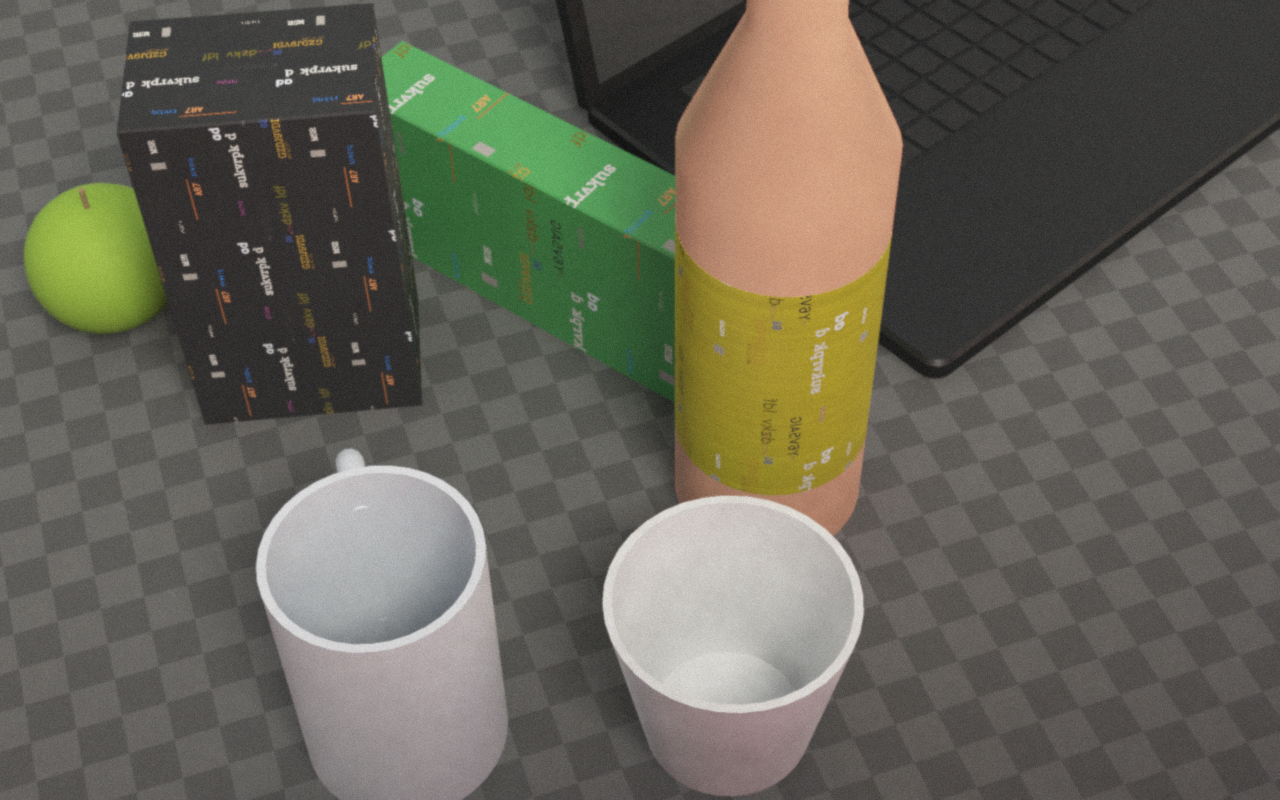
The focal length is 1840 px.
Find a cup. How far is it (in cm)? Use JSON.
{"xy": [731, 636], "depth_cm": 69.5}
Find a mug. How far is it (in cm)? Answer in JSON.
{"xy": [378, 589], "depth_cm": 67.6}
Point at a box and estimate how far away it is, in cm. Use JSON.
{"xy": [537, 215], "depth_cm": 76.0}
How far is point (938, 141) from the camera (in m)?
0.873
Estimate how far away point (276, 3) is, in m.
0.969
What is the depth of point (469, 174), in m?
0.772
